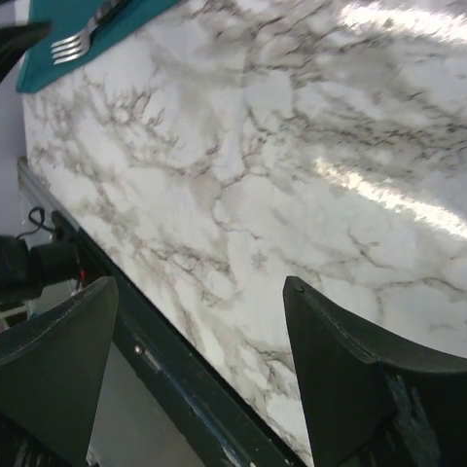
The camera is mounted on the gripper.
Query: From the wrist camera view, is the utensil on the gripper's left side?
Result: yes
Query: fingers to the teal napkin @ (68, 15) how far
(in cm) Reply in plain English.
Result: The teal napkin sits 43.5 cm from the gripper's fingertips.
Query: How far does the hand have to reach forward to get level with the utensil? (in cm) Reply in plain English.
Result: The approach-axis offset between the TCP and the utensil is 36.9 cm.
